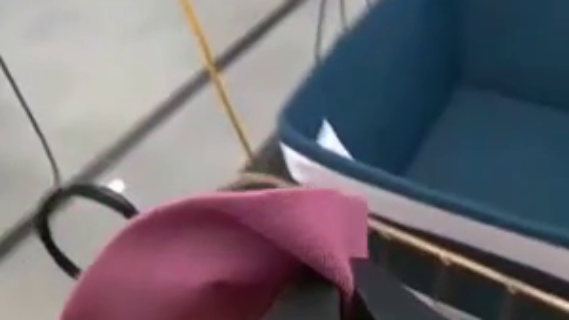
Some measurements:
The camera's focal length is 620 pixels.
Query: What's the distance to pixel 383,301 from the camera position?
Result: Roughly 8.6 cm
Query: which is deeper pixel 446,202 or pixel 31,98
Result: Pixel 31,98
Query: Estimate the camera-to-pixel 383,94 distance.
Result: Roughly 42.2 cm
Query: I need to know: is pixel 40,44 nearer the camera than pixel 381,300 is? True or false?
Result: False
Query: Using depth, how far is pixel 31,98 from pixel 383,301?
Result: Roughly 231.8 cm
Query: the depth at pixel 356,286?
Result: Roughly 9.3 cm
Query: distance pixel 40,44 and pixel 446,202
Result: Roughly 251.0 cm
